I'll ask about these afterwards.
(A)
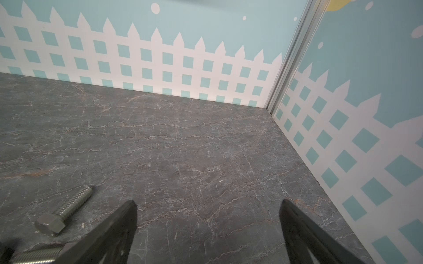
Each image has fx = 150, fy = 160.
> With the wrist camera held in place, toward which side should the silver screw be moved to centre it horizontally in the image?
right
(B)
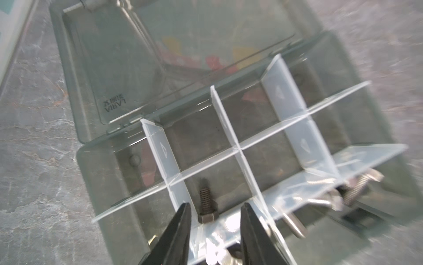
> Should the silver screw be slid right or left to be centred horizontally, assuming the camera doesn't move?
left
